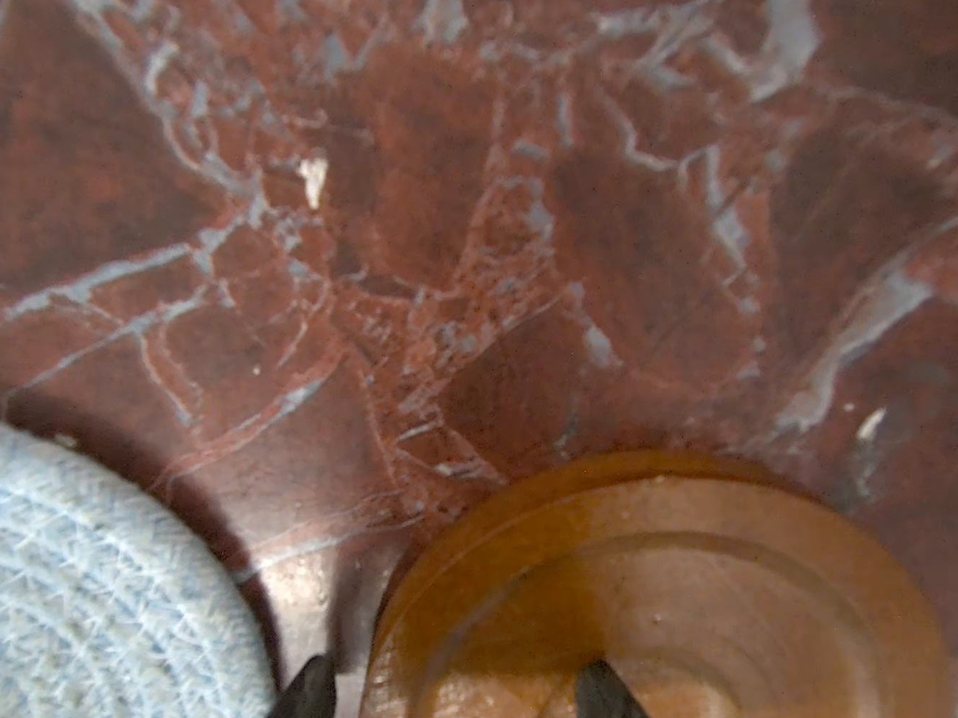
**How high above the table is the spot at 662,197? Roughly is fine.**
0.00 metres

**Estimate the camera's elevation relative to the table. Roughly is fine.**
0.08 metres

